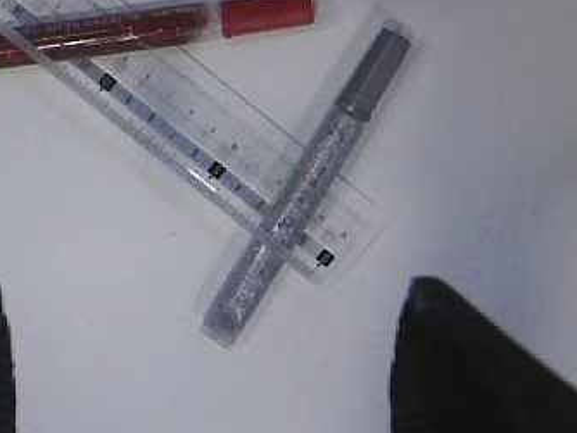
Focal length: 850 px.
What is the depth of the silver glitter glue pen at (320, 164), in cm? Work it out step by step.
Physical span ≈ 13.0 cm
Edge pixels: (214, 340), (400, 33)
Span in the image = sqrt((400 - 214)^2 + (340 - 33)^2) = 359 px
Depth = focal length * physical span / span in the image = 850 * 13.0 / 359 = 30.8 cm
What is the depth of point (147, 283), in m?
0.322
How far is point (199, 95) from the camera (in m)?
0.304
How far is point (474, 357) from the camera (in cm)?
9.4
